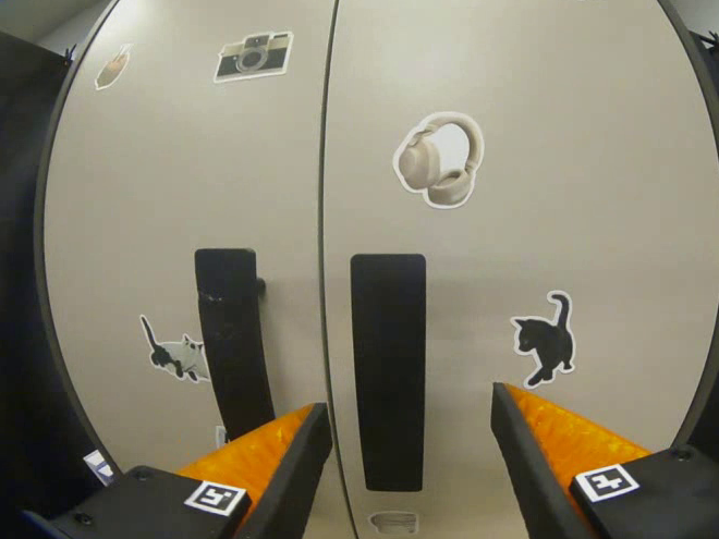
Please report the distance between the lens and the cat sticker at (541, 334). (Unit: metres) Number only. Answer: 0.180
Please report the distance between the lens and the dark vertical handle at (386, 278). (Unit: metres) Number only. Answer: 0.145
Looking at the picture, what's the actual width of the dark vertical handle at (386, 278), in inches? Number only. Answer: 1.2
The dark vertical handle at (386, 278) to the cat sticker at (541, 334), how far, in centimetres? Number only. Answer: 10.1
